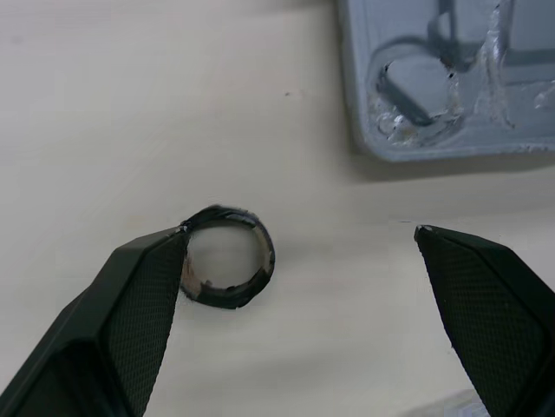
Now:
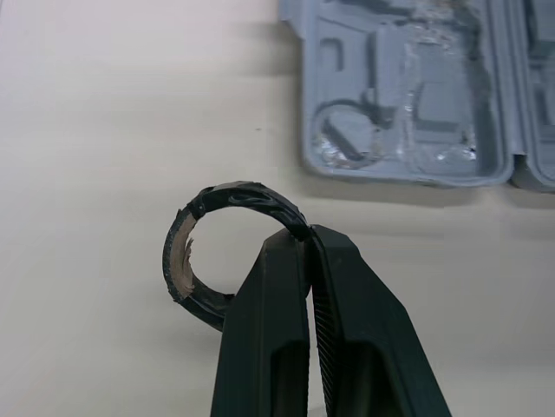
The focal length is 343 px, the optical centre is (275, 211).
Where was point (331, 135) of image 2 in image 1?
[390, 95]
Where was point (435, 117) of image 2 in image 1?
[532, 43]
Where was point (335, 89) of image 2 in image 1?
[391, 21]
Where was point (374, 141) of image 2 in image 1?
[448, 93]
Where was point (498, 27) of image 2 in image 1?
out of view
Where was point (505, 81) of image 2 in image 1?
out of view
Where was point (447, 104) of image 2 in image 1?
[551, 19]
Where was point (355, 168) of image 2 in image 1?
[427, 140]
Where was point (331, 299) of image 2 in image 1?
on the gripper
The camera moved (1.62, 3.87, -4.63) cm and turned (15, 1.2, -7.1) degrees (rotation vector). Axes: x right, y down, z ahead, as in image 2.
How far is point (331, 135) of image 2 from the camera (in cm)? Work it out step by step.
Match in image 1: (390, 95)
Lens distortion: small
Without the rotation = (390, 95) rotated by (-15, -1.2, 7.1) degrees = (384, 203)
Disparity in y = 203 - 135 = 68 px
Pixels from centre = 203 - 211 = -8 px
Depth = (focal length * move down - pixels from centre * move ahead) / disparity = (343 * 3.87 - (-8) * (-4.63)) / 68 = (1327.41 - 37.04) / 68 = 1290.37 / 68 = 19.0 cm
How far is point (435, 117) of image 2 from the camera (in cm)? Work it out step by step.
Match in image 1: (532, 43)
Lens distortion: too large to triangulate
Depth ≈ 20.6 cm
